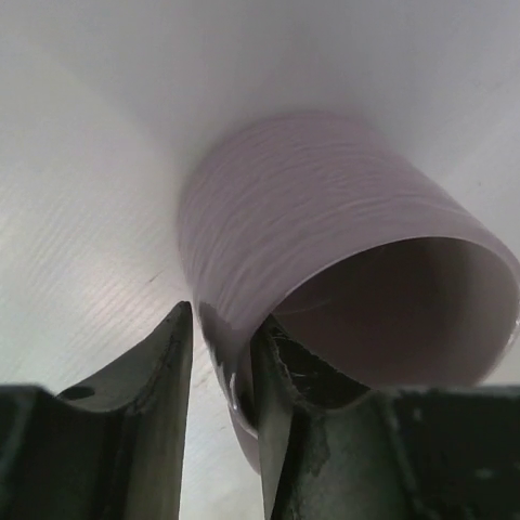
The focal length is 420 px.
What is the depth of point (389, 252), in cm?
17.3
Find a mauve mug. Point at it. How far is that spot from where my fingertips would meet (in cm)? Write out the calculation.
Where the fingertips would meet: pixel (220, 313), depth ~ 14.9 cm
Mauve mug: pixel (313, 228), depth ~ 10.8 cm
Forward = object depth - fingertip depth = 10.8 - 14.9 = -4.1 cm
Right of the fingertips ~ 2.5 cm
Down from the fingertips ~ -2.7 cm
Total distance = sqrt(forward**2 + right**2 + down**2) = sqrt((-4.1)**2 + 2.5**2 + (-2.7)**2) = 5.5 cm
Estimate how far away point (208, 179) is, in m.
0.158
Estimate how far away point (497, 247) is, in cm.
10.9
